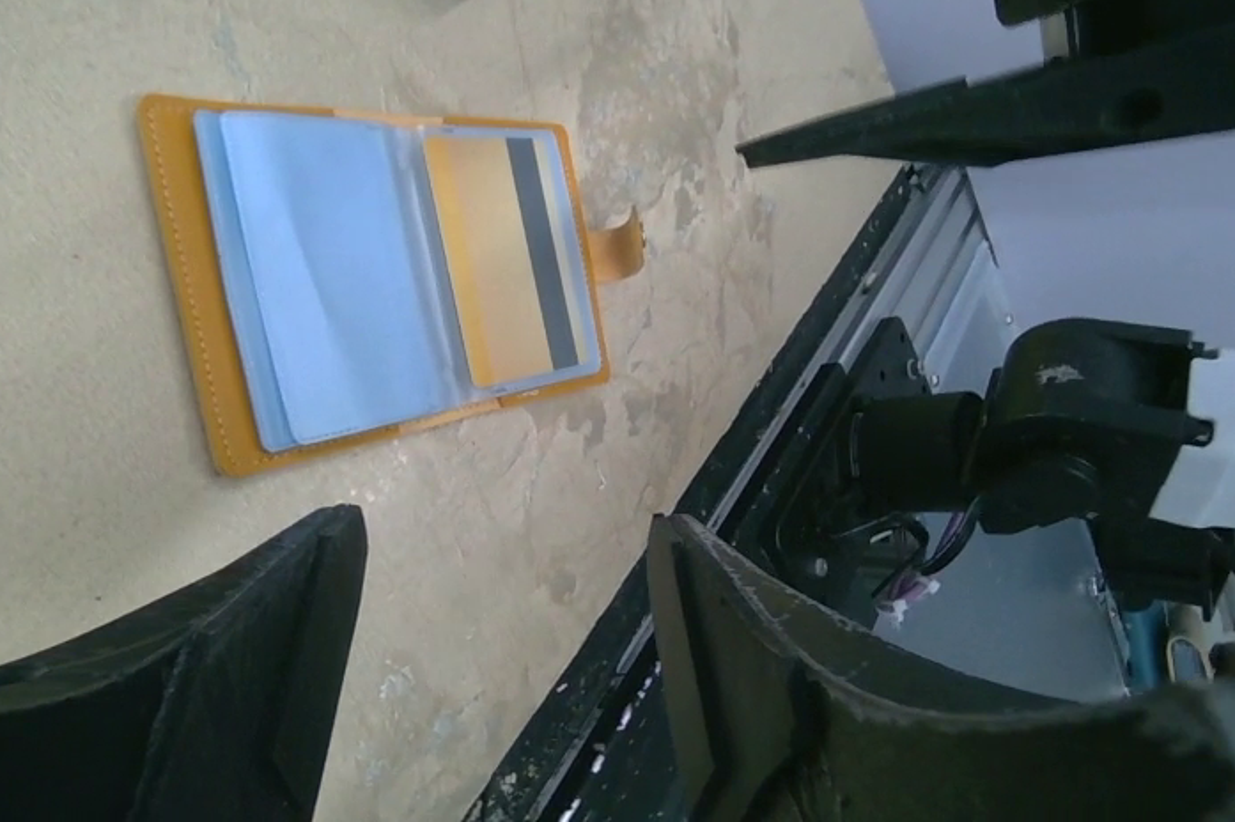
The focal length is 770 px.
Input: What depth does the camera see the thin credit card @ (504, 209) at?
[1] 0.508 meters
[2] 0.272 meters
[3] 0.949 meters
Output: 2
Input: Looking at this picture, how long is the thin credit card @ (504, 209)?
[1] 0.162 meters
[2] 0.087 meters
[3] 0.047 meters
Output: 2
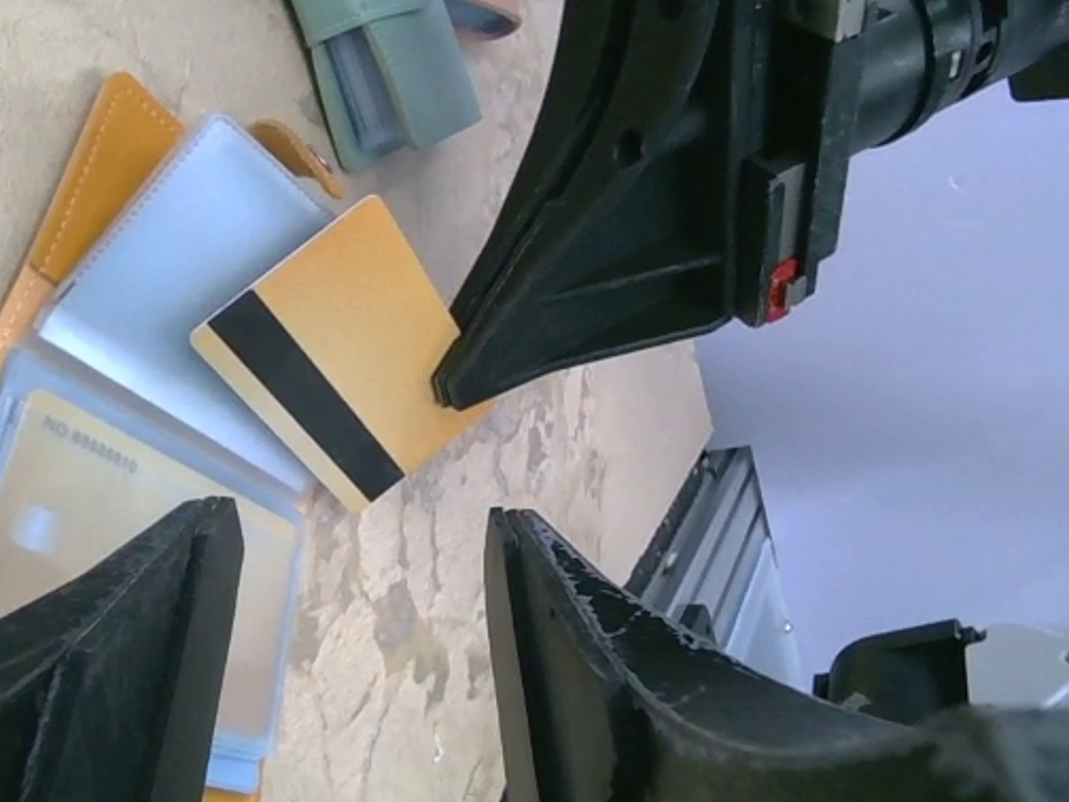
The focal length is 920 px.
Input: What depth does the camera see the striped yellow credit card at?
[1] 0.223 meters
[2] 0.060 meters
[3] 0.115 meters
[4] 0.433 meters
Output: 1
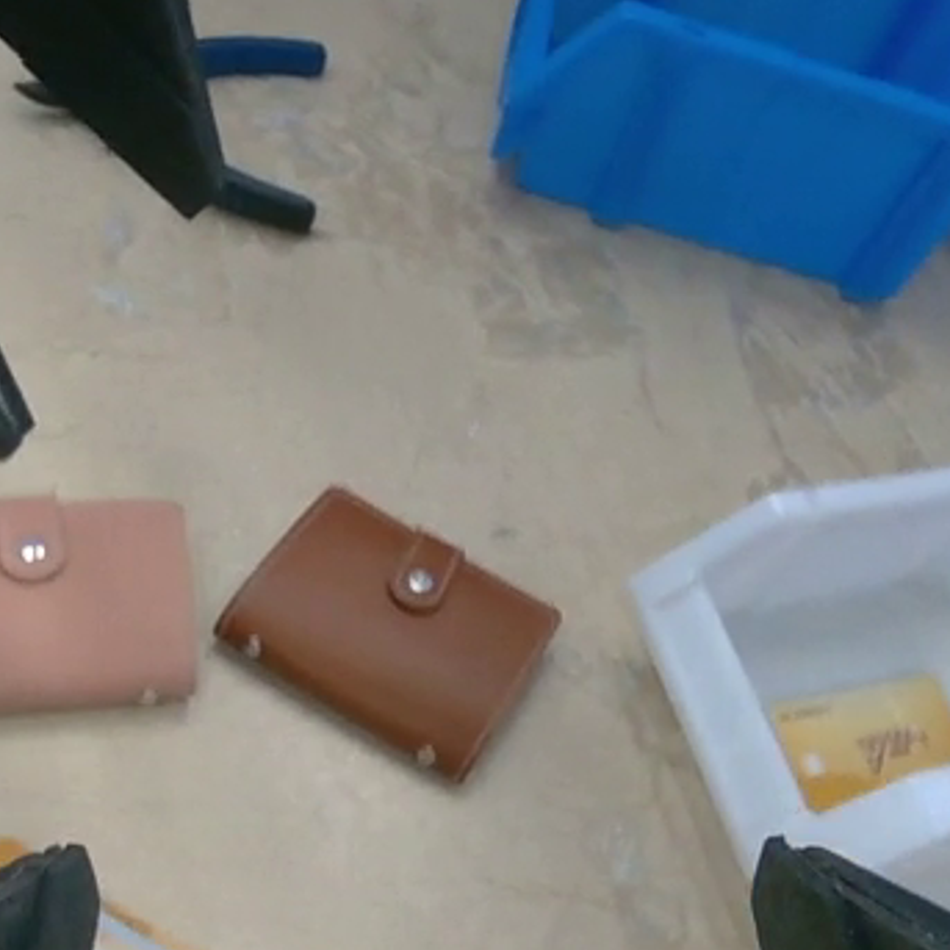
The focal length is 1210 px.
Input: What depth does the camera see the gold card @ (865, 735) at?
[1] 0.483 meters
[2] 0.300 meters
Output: 1
